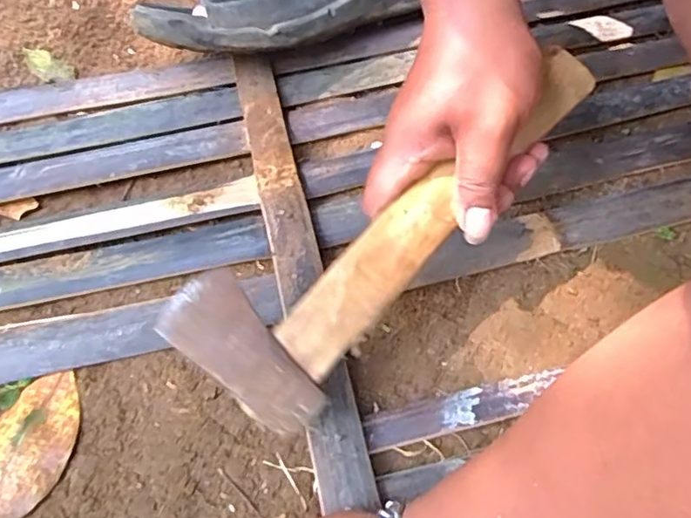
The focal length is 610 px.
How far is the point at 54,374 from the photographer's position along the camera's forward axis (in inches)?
14.51

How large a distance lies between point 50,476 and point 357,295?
7.73 inches

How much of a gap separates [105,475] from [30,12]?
446mm

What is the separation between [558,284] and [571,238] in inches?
1.34

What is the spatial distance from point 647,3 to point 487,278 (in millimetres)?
311

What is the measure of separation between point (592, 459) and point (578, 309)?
0.234 m

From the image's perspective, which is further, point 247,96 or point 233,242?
point 247,96

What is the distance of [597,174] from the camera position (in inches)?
17.08

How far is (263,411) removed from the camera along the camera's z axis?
29.6 cm

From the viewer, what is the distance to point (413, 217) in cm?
32.4

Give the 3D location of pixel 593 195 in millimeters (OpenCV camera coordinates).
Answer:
(175, -45, 430)

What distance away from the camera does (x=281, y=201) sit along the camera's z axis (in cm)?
40.6

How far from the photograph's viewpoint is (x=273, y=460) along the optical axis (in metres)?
0.342

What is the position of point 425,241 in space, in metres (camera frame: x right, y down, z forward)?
(0.042, -0.009, 0.323)

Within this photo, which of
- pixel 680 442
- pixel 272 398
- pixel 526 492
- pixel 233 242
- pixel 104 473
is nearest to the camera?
pixel 680 442

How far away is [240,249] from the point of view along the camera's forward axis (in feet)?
1.344

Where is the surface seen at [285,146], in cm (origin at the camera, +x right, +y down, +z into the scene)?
(-4.3, -8.0, 43.3)

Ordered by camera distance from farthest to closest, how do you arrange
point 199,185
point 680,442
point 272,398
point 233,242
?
point 199,185, point 233,242, point 272,398, point 680,442

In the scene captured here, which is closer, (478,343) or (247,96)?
(478,343)

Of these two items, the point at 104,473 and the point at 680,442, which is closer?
the point at 680,442

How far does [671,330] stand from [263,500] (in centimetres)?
24.6

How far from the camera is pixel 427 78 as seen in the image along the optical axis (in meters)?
0.309

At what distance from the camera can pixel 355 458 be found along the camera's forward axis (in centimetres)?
31.8
